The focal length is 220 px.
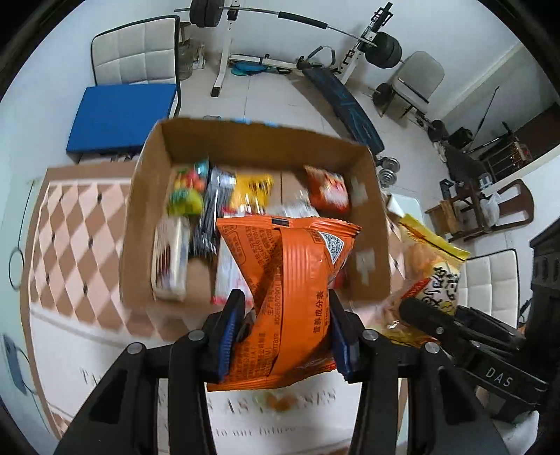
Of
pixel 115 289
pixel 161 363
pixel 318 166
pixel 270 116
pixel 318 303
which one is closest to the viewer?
pixel 161 363

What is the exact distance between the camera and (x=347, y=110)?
132.0 centimetres

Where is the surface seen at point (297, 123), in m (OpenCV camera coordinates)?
(0.115, -0.817, 1.373)

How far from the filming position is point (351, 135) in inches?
53.17

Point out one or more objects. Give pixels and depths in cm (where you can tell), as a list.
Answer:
- weight bench [336, 95]: 130.9 cm
- orange snack bag [287, 301]: 8.7 cm
- yellow packet [251, 188]: 33.5 cm
- red packet [327, 192]: 33.6 cm
- checkered tablecloth [70, 237]
- open cardboard box [147, 196]: 24.7 cm

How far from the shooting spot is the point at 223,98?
4.175ft

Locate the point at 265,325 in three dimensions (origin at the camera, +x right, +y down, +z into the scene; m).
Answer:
(-0.007, 0.037, 0.086)

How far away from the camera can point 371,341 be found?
0.228 ft

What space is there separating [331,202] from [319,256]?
0.263 m

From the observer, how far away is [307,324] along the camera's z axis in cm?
8.7

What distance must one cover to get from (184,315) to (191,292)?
3.9 centimetres

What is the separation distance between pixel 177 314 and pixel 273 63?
193.3 cm

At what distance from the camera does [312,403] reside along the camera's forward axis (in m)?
0.294

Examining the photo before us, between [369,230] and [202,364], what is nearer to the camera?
[202,364]

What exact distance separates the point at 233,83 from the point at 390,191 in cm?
148.3

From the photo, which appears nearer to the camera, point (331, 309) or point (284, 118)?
point (331, 309)

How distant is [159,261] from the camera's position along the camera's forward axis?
0.260 m

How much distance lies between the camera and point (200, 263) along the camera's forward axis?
0.995 ft
